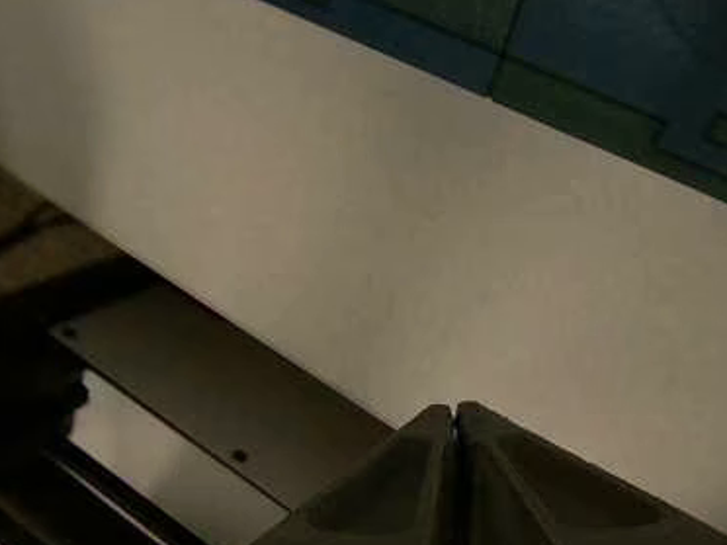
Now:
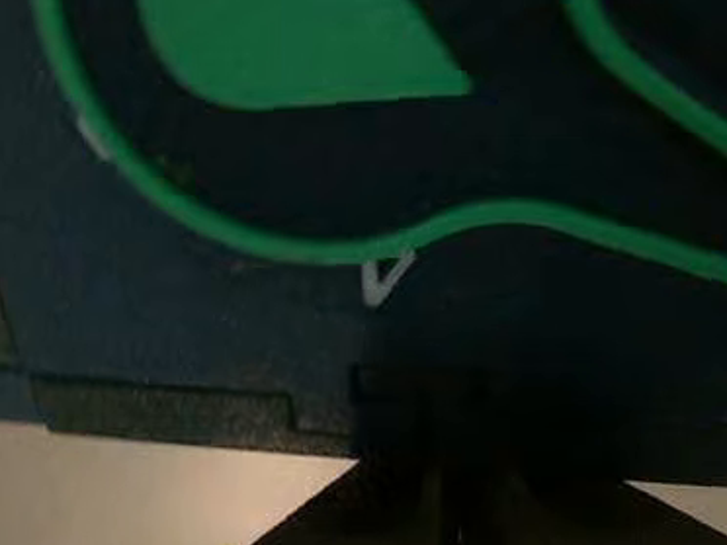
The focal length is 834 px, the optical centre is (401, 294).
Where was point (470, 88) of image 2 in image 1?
moved
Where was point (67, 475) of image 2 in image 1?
[511, 254]
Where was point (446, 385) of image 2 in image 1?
moved
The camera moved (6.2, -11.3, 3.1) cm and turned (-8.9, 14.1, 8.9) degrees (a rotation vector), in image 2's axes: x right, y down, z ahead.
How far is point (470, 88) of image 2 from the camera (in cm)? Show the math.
In image 1: it moved, so can't triangulate
Estimated depth ≈ 8.3 cm
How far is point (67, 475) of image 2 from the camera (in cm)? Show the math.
In image 1: (511, 254)
Lens distortion: small
With the camera's turn undone = (511, 254) rotated by (8.9, -14.1, -8.9) degrees = (287, 121)
Shift in y = 121 - 475 = -354 px
Pixels from centre = 121 - 294 = -173 px
Depth = (focal length · move down - pixels from centre · move ahead) / shift = (834 · (-11.3) - (-173) · 3.1) / (-354) = (-9424.2 - (-536.3)) / (-354) = -8887.9 / (-354) = 25.1 cm
